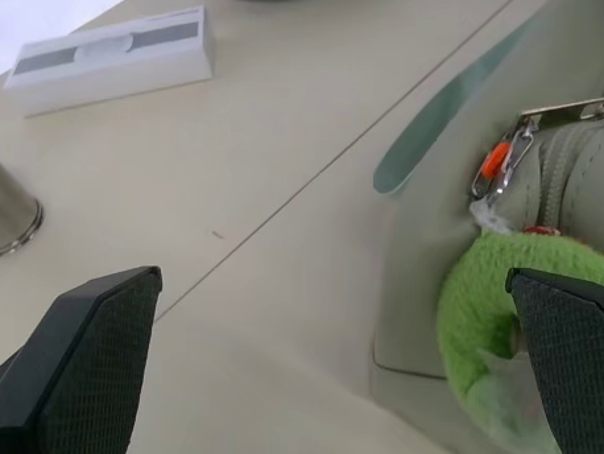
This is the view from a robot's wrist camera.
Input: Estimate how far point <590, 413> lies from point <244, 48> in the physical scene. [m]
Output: 0.472 m
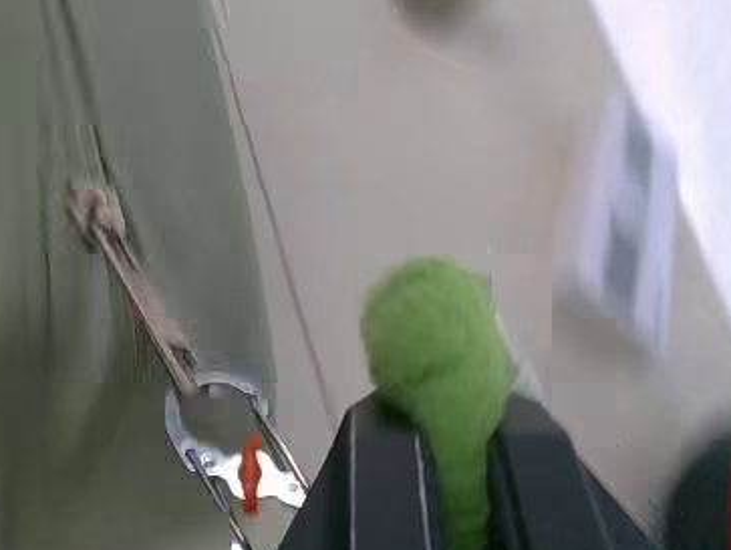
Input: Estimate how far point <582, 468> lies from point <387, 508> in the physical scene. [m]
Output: 0.018 m
